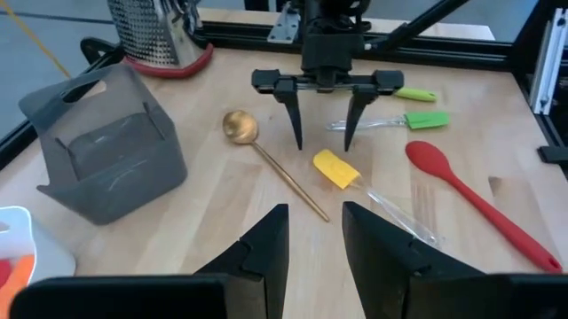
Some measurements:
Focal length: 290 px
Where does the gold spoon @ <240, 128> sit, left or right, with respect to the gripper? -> Easy: left.
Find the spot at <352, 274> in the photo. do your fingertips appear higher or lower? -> In the photo, the fingertips appear higher than the spot at <352, 274>.
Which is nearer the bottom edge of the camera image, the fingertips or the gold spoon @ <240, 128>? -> The fingertips are nearer the bottom of the camera image than the gold spoon @ <240, 128>.
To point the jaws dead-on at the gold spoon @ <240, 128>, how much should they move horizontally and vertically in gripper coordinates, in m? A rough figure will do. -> Move 0.07 m to the left and 0.03 m down.
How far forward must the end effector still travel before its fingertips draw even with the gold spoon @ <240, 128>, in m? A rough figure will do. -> 0.29 m along the approach axis.
